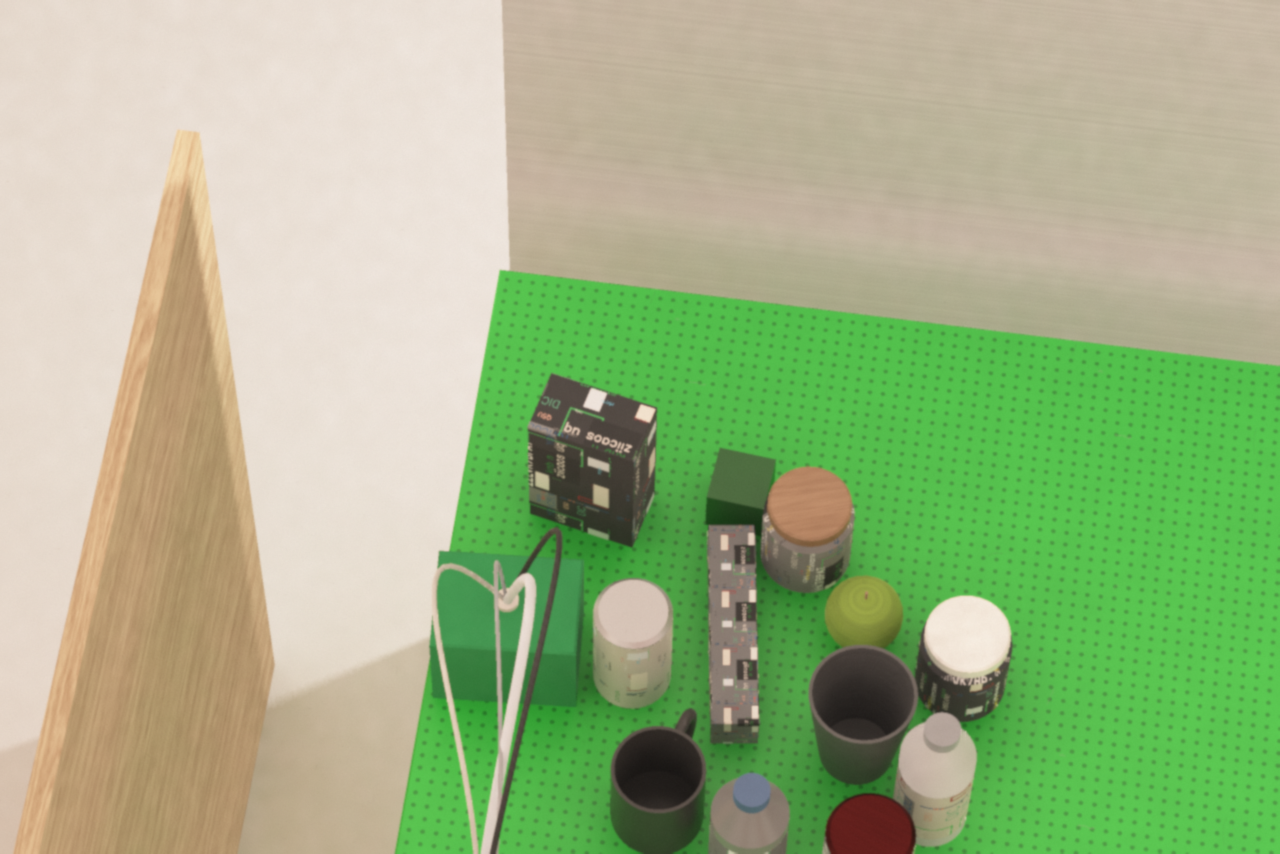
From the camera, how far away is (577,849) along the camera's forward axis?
3637 mm

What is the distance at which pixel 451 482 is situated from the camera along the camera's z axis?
483.1 cm

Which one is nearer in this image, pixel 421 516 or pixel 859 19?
pixel 859 19

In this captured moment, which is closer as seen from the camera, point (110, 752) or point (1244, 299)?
point (110, 752)

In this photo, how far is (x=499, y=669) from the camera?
343.1 centimetres

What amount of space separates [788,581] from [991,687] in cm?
20.8

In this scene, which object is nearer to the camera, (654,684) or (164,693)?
(654,684)

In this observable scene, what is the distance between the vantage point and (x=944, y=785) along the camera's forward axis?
11.617 ft

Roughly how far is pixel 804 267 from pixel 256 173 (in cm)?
115.5

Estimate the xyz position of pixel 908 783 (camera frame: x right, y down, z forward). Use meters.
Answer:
(0.219, 0.291, 3.559)

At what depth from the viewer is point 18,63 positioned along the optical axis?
16.725 feet

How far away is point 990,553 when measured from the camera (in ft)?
12.39

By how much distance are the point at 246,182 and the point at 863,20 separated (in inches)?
58.26

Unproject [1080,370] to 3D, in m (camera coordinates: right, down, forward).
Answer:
(0.391, -0.050, 3.868)

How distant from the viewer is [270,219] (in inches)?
196.71

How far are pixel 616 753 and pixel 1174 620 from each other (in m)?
0.52

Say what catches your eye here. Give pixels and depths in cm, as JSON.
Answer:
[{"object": "cup", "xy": [861, 711], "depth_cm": 368.5}, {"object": "can", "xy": [632, 643], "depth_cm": 359.6}]

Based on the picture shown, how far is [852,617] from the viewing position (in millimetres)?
3682
